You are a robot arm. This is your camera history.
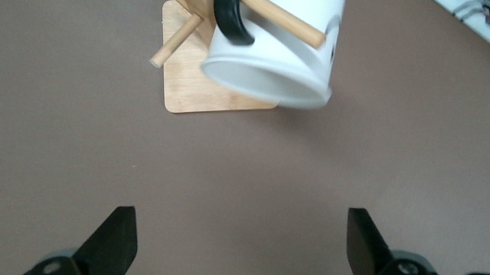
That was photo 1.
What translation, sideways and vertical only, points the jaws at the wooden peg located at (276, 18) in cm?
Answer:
1.7 cm to the right and 9.9 cm up.
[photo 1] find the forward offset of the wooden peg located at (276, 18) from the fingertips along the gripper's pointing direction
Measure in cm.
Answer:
3.8 cm.
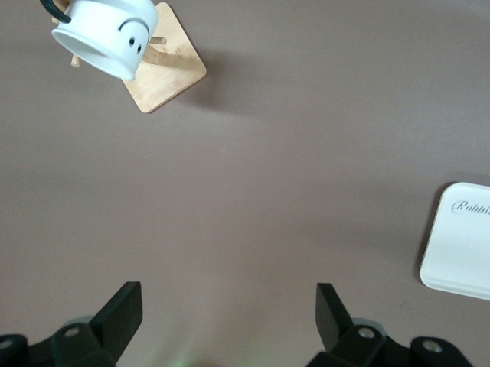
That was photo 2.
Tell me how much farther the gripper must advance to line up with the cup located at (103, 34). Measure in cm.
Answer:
15.6 cm.
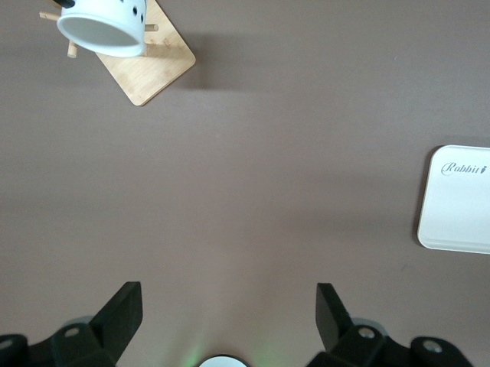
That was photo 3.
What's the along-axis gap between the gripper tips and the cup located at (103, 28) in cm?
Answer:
17.9 cm.
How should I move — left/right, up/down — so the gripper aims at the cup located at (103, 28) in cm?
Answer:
14.9 cm to the left and 22.2 cm up.
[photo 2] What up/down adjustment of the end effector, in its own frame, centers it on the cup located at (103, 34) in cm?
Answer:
20.6 cm up.
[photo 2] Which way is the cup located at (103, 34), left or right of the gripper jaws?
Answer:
Left.
